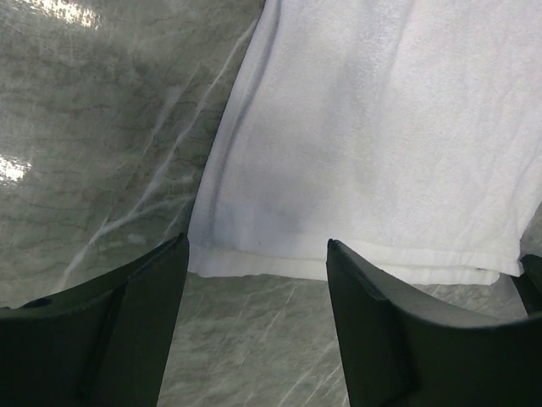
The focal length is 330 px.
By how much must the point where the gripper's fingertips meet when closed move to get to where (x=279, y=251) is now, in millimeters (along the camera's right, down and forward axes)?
(12, 11, 61)

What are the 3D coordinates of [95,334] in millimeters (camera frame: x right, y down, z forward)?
(-39, 28, 73)

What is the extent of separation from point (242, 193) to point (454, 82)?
167 millimetres

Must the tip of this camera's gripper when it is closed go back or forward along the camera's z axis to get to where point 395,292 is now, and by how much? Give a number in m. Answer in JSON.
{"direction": "back", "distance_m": 0.063}

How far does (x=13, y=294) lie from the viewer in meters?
0.151

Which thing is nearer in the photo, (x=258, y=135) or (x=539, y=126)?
(x=258, y=135)

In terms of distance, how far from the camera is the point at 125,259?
6.67 inches

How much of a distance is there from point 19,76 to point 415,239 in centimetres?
26.5

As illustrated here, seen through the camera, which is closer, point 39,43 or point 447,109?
point 39,43

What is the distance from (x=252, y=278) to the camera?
0.212 m

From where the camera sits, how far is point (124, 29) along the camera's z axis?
135 millimetres

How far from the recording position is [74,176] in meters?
0.146

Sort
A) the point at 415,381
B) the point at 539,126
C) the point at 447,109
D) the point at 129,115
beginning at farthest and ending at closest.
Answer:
the point at 539,126 → the point at 447,109 → the point at 129,115 → the point at 415,381

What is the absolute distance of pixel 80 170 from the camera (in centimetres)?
14.6

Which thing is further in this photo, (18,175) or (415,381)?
(18,175)

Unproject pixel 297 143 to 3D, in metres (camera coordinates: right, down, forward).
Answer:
(0.016, -0.035, 0.189)

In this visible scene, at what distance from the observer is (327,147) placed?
0.198 metres

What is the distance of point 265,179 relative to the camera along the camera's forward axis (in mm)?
188

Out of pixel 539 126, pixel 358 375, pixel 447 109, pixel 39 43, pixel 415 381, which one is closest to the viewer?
pixel 415 381

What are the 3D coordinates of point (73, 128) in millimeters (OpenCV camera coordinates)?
(-83, -33, 139)

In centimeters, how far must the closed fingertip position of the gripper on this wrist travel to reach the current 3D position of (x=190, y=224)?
4.6

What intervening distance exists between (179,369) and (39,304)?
0.161m

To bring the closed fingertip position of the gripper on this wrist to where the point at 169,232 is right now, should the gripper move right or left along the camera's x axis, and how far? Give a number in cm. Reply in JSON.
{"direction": "left", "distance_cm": 4.7}

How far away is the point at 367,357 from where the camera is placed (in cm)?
8.7

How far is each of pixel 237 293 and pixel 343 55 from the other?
15.4 cm

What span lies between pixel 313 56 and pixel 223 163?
74mm

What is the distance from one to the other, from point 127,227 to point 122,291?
0.085 m
